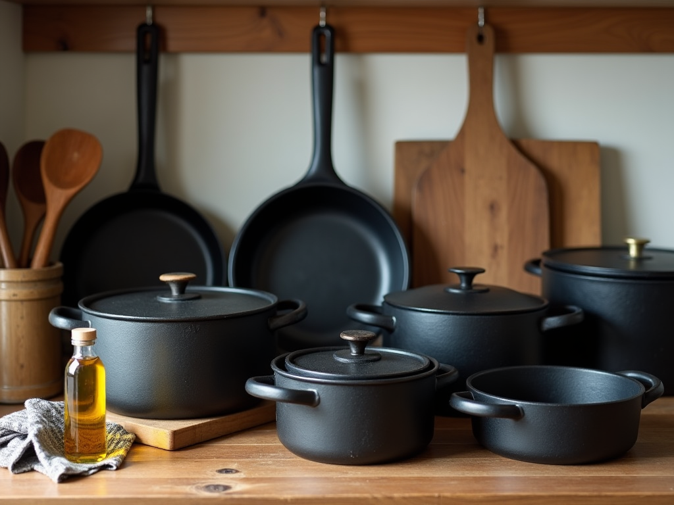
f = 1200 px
Query: The pot lid seen at [176, 302]: more than 0.9 m from the lens or not?
Result: yep
Query: The wooden spoon seen at [64, 179]: more than 4 m from the lens or not?
Result: nope
Query: The hanging cast iron pan seen at [319, 235]: more than 0.7 m from the lens or not?
Result: yep
Query: The black pot with lid seen at [180, 344]: more than 2 m from the lens or not?
Result: nope
Query: The spot at [216, 243]: more than 3 m from the lens or not?
Result: nope
Query: The spot at [191, 208]: more than 1.3 m from the lens or not?
Result: yep
Query: camera to the spot at [584, 300] longer than camera to the spot at [673, 235]?
Result: nope
